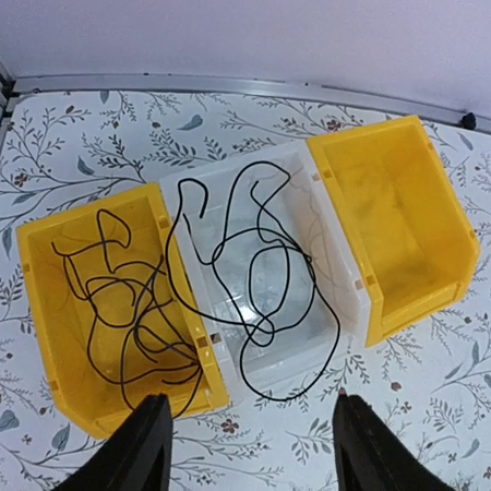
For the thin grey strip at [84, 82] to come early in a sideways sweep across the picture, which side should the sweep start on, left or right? left
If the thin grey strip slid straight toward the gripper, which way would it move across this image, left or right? right
